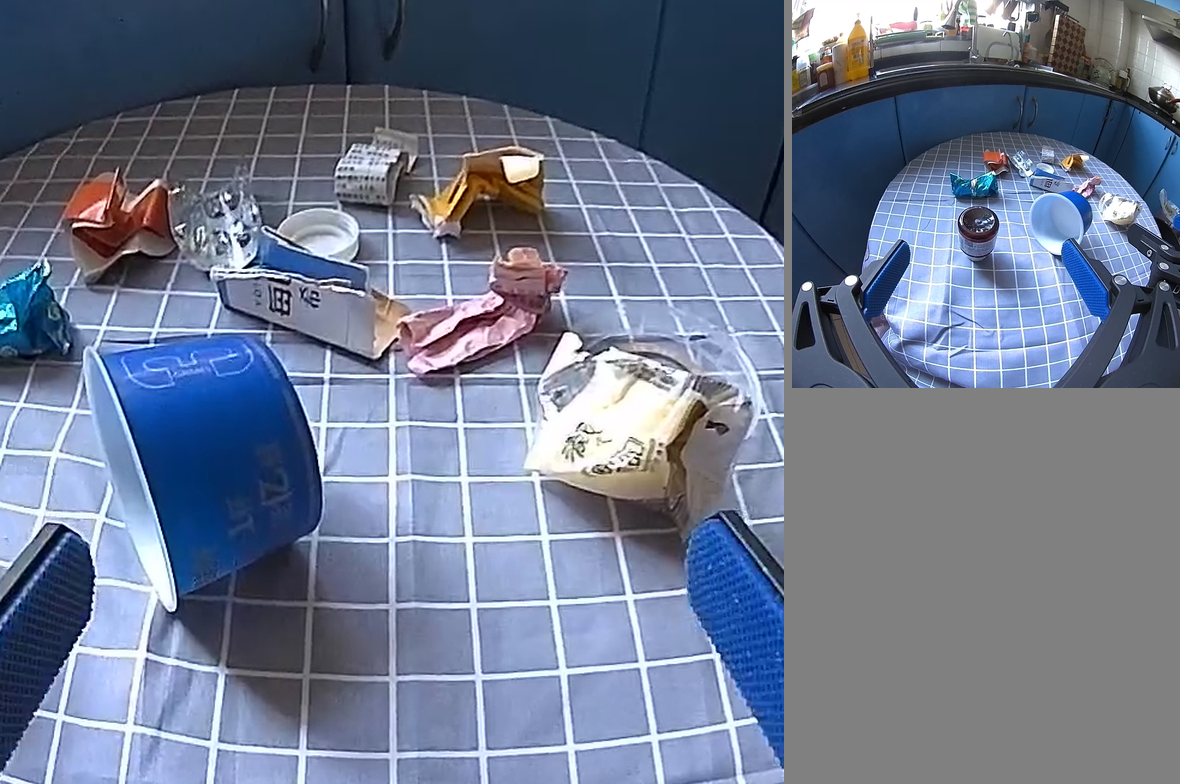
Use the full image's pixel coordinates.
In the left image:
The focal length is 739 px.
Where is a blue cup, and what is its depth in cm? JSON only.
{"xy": [209, 459], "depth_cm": 19.1}
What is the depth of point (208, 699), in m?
0.203
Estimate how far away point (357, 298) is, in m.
0.298
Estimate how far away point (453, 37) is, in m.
0.601
